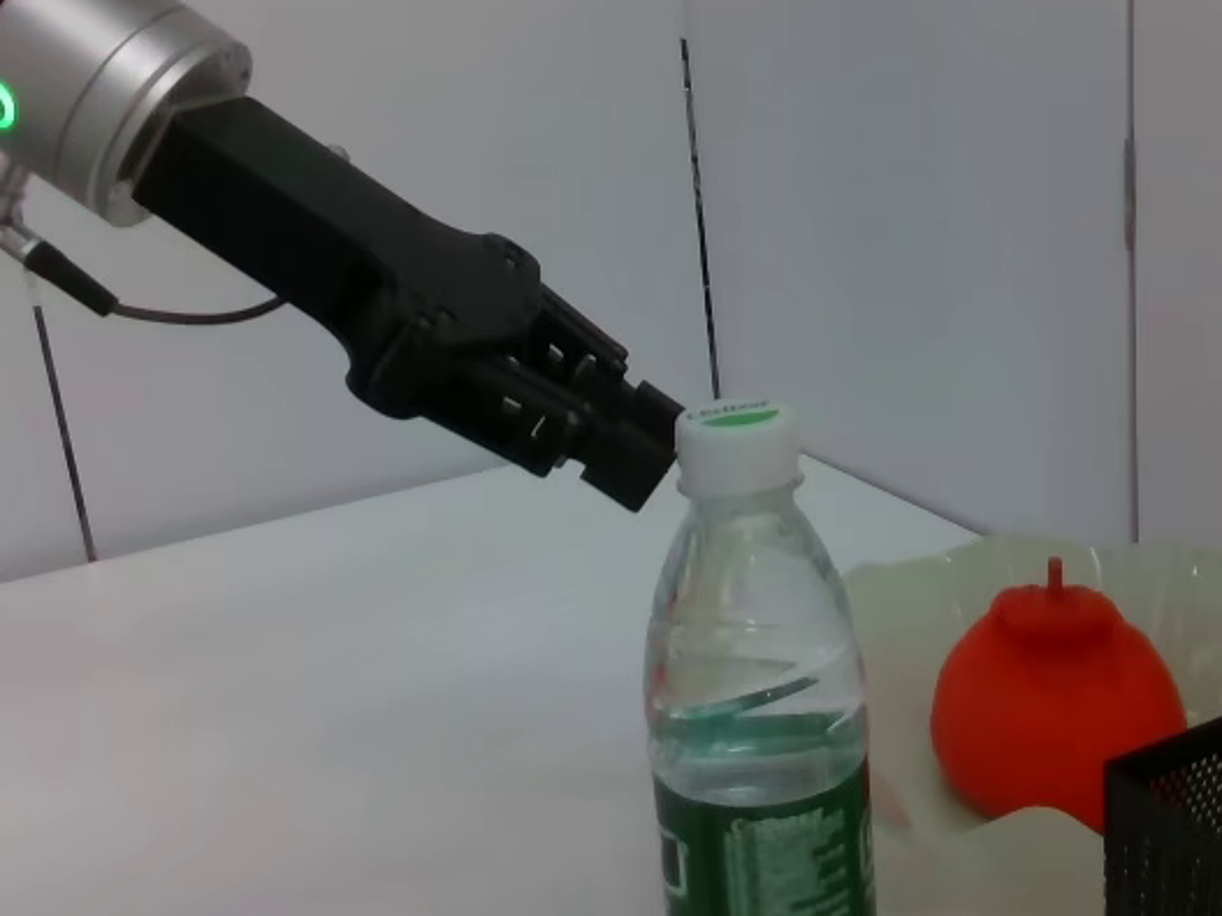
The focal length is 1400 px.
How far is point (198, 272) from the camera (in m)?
0.82
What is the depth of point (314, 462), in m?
0.87
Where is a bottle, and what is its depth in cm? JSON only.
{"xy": [757, 708], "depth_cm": 35.5}
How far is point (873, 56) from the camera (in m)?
0.74
